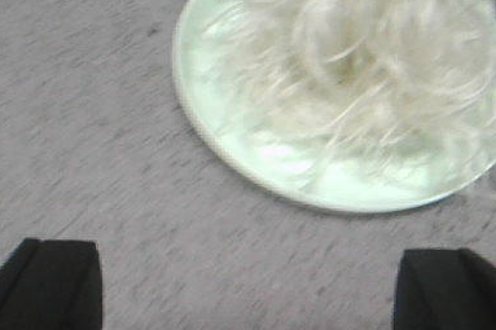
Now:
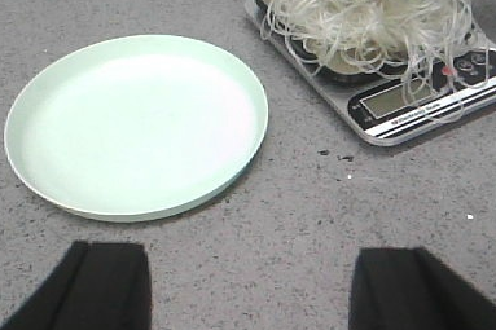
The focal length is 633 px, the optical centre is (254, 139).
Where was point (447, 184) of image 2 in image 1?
out of view
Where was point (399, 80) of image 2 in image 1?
out of view
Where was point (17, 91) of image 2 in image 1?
out of view
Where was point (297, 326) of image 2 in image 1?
out of view
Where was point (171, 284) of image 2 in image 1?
[348, 308]
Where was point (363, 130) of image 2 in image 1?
out of view
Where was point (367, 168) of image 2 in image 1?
out of view
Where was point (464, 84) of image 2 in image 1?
out of view
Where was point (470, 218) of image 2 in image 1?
out of view
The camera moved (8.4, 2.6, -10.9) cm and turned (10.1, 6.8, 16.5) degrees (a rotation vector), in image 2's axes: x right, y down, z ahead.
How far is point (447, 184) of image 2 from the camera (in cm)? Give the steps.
Same point in image 1: out of view, so can't triangulate
Depth ≈ 42.5 cm
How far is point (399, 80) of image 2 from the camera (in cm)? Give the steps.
Same point in image 1: out of view, so can't triangulate
Depth ≈ 46.9 cm
